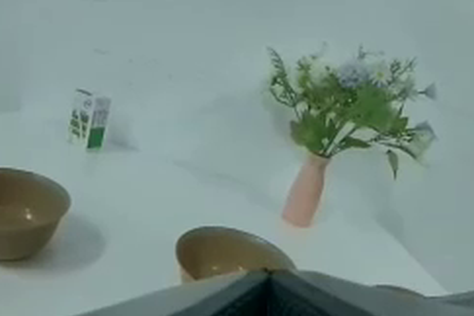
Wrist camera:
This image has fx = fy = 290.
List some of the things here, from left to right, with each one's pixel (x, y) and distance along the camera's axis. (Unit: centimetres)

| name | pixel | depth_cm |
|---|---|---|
| green and white box | [90, 112] | 50.3 |
| brown bowl | [207, 252] | 28.3 |
| pink vase | [305, 196] | 49.7 |
| green leafy flower bouquet | [357, 104] | 41.3 |

